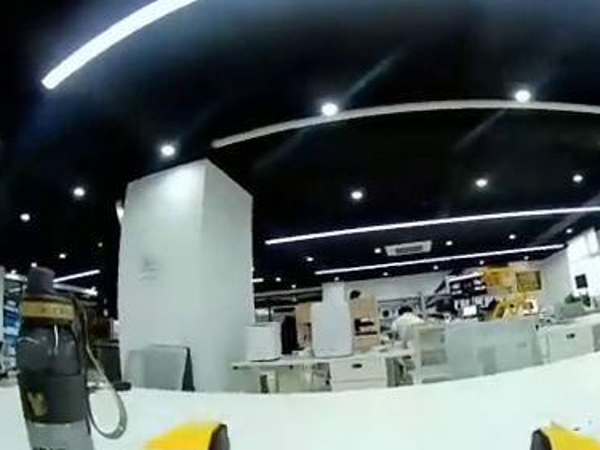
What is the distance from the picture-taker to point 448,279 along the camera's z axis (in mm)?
5038

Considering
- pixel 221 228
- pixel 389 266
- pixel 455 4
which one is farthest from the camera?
pixel 389 266

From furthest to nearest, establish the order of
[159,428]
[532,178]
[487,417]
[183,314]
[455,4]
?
1. [532,178]
2. [183,314]
3. [455,4]
4. [159,428]
5. [487,417]

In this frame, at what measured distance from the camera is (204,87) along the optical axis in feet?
9.14

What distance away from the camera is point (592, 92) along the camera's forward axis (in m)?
2.25

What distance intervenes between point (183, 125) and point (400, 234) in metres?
3.68

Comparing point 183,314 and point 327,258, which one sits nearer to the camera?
point 183,314

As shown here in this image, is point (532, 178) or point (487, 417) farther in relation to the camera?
point (532, 178)

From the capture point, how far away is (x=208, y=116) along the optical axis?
3.17m

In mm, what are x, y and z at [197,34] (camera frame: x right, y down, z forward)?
(-854, -1458, 2225)

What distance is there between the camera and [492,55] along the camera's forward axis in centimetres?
224.1

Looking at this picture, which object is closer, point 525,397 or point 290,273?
point 525,397

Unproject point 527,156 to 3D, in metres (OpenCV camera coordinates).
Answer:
(2.802, -0.974, 3.528)

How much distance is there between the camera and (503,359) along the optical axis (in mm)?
1240

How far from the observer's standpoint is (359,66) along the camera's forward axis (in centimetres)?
259.8

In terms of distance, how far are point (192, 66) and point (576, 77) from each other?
342.4 cm

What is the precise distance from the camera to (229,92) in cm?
287.6

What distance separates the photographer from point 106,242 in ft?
15.21

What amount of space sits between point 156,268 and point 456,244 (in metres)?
4.49

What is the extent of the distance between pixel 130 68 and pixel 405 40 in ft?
7.40

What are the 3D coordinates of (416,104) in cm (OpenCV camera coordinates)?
(94.8, -105.6, 265.4)

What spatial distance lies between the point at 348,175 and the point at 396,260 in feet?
5.98

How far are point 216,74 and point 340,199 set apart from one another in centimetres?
278.5
